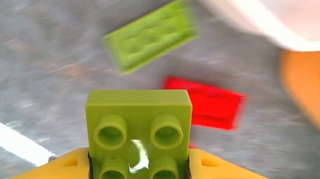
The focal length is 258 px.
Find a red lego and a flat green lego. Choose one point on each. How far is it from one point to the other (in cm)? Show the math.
Red lego: at (208, 102), depth: about 20.3 cm
Flat green lego: at (151, 36), depth: about 19.1 cm
Difference across the image: about 6.9 cm
Depth difference = 20.3 - 19.1 = 1.2 cm
Straight-line distance = sqrt(difference across the image^2 + depth difference^2) = sqrt(6.9^2 + 1.2^2) = 7.0 cm
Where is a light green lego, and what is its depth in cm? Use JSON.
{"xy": [139, 135], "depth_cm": 7.7}
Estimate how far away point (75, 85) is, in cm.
19.4
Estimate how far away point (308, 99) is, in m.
0.194
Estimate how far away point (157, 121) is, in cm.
7.3
